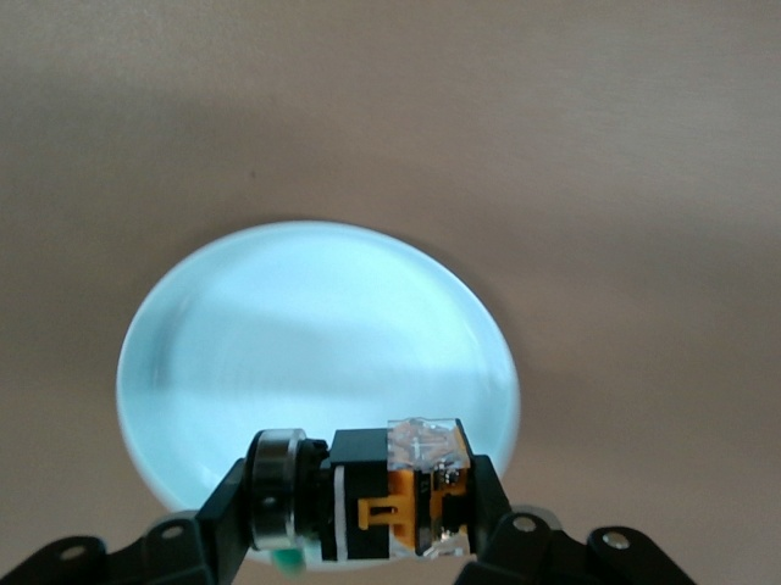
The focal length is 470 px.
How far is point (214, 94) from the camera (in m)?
0.19
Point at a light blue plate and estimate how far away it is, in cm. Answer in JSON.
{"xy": [319, 328], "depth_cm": 22.2}
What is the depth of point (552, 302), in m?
0.22
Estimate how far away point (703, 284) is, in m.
0.22
